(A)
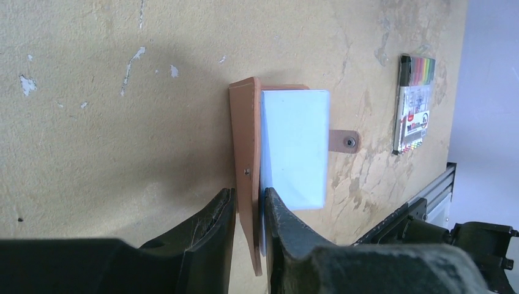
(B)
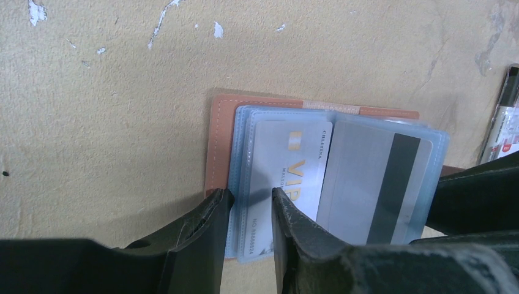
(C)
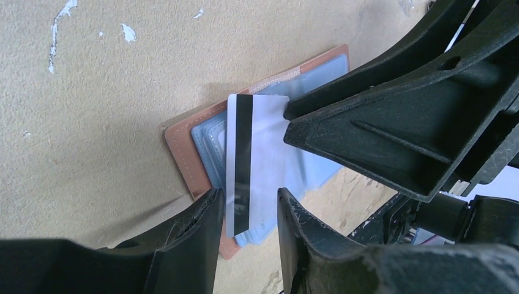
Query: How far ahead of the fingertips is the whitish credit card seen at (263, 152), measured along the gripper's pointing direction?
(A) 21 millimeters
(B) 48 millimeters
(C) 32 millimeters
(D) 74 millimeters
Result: C
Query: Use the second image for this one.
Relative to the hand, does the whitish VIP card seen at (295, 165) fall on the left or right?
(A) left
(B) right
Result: B
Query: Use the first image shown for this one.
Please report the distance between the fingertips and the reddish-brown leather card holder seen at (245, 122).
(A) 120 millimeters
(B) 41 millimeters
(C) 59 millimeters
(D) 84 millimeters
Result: B
